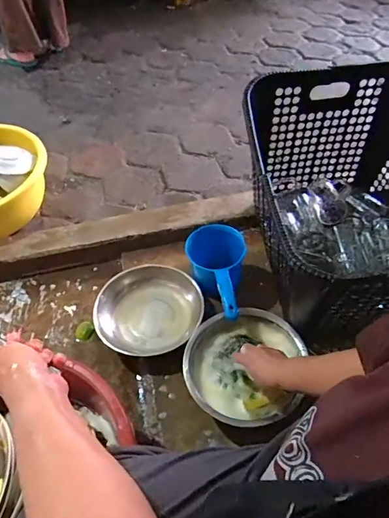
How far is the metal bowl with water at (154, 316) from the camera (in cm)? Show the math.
Opposite edges: (92, 311), (204, 311)
Actual span ≈ 25.5 cm
Span in the image = 204 - 92 = 112 px
Focal length ≈ 410 px
Distance from the camera = focal length * actual span / span in the image = 410 * 25.5 / 112 = 93.3 cm
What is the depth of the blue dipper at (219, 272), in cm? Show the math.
Opposite edges: (228, 225), (229, 319)
Actual span ≈ 21.3 cm
Span in the image = sqrt((229 - 228)^2 + (319 - 225)^2) = 94 px
Distance from the camera = focal length * actual span / span in the image = 410 * 21.3 / 94 = 92.9 cm
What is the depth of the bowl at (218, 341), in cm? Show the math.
Opposite edges: (183, 355), (308, 354)
Actual span ≈ 24.9 cm
Span in the image = sqrt((308 - 183)^2 + (355 - 354)^2) = 125 px
Distance from the camera = focal length * actual span / span in the image = 410 * 24.9 / 125 = 81.7 cm
